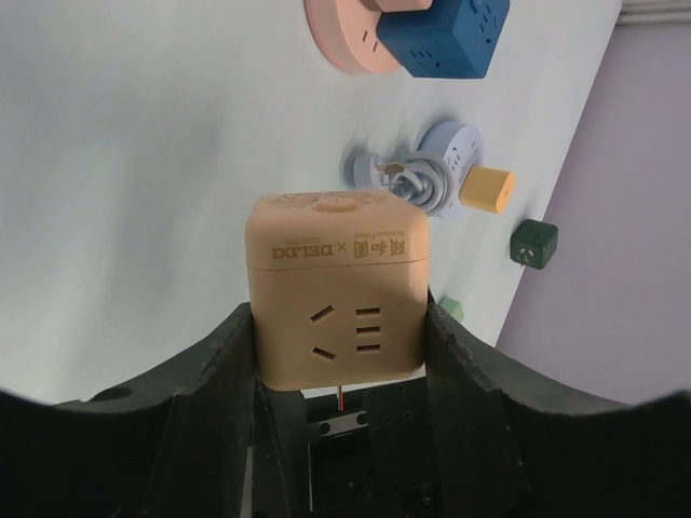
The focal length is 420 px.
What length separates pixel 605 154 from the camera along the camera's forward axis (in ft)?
2.529

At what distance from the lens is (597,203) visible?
77.0cm

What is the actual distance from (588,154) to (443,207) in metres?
0.564

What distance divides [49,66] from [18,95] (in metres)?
0.018

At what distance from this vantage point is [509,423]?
6.4 centimetres

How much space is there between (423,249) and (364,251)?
18mm

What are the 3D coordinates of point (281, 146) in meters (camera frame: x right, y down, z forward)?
(-0.044, -0.074, 0.290)

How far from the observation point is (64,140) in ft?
0.650

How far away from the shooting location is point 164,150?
234 mm

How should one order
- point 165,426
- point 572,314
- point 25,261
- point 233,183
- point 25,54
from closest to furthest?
point 165,426, point 25,54, point 25,261, point 233,183, point 572,314

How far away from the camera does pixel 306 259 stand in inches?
4.58

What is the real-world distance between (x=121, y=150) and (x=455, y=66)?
0.710 ft

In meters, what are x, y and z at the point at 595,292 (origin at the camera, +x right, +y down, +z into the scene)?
(0.452, 0.072, 0.757)

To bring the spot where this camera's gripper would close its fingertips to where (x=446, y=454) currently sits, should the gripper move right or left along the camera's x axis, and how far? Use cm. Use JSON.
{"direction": "right", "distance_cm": 2.8}

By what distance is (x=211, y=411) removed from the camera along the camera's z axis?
84 mm

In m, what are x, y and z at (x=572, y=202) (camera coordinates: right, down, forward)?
(0.429, -0.096, 0.794)

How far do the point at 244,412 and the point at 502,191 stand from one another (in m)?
0.380

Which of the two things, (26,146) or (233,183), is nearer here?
(26,146)

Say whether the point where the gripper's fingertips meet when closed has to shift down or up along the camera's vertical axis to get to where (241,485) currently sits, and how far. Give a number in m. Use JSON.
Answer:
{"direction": "down", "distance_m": 0.042}

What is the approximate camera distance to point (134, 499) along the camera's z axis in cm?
6.1

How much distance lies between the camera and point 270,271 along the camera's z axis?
117 mm

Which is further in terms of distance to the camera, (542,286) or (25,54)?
(542,286)

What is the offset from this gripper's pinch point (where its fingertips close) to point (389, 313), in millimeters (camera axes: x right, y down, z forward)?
(15, 0, -26)

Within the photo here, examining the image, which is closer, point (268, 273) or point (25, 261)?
point (268, 273)

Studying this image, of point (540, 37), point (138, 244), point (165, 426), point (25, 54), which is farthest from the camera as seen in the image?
point (540, 37)

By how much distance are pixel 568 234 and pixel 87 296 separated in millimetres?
799

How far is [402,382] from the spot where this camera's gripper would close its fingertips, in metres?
0.084
